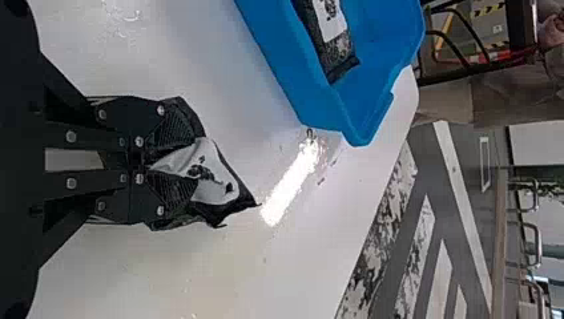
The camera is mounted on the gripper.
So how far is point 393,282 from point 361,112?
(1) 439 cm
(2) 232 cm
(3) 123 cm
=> (2) 232 cm
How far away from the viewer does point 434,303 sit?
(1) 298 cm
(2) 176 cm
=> (1) 298 cm
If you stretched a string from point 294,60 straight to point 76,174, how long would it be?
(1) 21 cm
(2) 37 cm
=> (1) 21 cm
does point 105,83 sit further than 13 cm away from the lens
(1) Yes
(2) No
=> (1) Yes
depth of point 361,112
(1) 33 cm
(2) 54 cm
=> (1) 33 cm
